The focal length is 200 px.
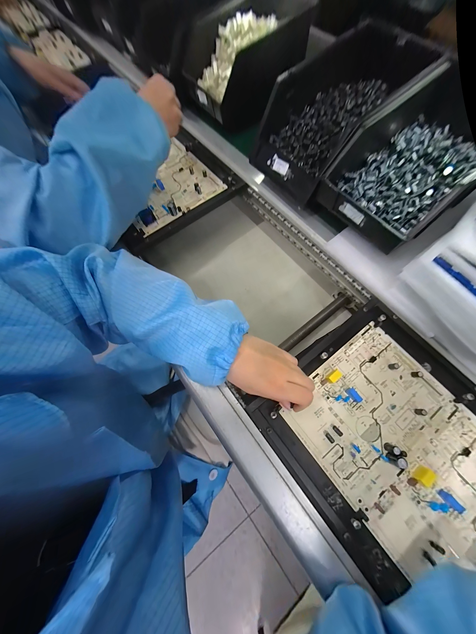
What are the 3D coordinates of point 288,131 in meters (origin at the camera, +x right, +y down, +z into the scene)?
(0.085, -0.314, 0.340)

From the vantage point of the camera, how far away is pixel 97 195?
0.889 ft

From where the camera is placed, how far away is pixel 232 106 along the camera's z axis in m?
0.369

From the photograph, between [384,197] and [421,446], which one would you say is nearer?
[421,446]

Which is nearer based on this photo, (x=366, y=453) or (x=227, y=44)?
(x=366, y=453)

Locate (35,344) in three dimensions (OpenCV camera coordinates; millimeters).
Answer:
(-170, 23, 169)

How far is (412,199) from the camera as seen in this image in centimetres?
29.7

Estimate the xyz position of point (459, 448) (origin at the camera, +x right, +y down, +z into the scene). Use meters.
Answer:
(0.276, 0.165, 0.250)

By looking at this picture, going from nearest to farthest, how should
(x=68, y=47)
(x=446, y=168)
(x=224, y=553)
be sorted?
(x=446, y=168) < (x=68, y=47) < (x=224, y=553)

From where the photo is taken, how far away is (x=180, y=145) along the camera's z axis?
42.5cm

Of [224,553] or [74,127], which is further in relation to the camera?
[224,553]

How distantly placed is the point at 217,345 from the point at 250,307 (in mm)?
236

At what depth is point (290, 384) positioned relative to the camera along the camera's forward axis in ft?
0.722

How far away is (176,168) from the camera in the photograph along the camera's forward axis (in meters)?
0.412

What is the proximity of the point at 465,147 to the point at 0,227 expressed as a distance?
0.608 meters

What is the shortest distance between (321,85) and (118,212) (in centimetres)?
38.5

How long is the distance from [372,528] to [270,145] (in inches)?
21.62

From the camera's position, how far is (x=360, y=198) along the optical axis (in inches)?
11.99

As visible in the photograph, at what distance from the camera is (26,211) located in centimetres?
24.0

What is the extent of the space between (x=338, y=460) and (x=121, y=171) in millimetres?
482

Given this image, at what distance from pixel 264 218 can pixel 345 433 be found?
1.341 feet

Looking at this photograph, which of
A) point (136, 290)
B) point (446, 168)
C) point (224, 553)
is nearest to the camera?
point (136, 290)

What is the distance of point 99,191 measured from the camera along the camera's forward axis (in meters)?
0.272
